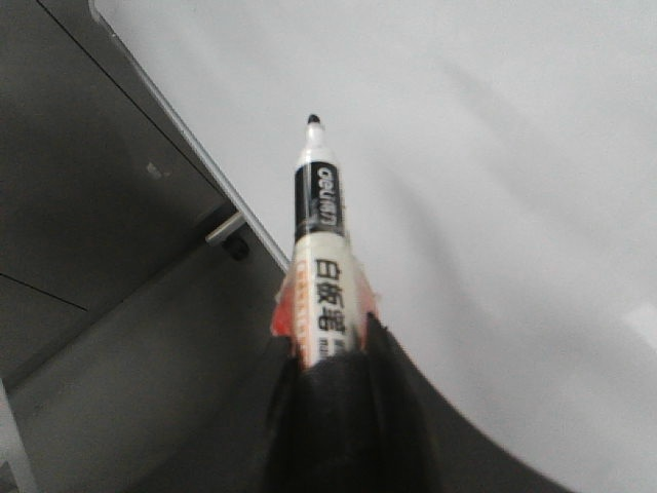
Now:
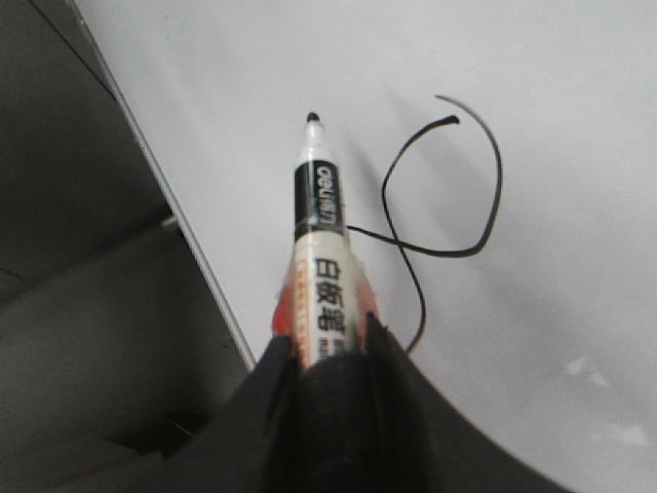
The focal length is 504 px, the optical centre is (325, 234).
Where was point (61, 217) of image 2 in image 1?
[116, 243]
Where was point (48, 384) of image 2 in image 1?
[124, 404]
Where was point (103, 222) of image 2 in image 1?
[154, 244]
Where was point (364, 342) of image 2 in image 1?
on the gripper
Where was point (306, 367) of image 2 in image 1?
on the gripper
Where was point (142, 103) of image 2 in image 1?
[181, 93]
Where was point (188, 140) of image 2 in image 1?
[227, 106]
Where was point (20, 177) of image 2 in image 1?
[76, 207]
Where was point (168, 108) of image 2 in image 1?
[206, 85]
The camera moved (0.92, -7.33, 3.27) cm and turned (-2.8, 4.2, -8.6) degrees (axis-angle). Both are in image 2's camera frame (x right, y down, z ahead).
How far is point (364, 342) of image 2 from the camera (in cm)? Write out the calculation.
Match in image 1: it moves with the camera, so can't triangulate
Estimated depth ≈ 11.6 cm
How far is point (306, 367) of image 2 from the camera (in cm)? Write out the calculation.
Match in image 1: it moves with the camera, so can't triangulate
Estimated depth ≈ 9.7 cm
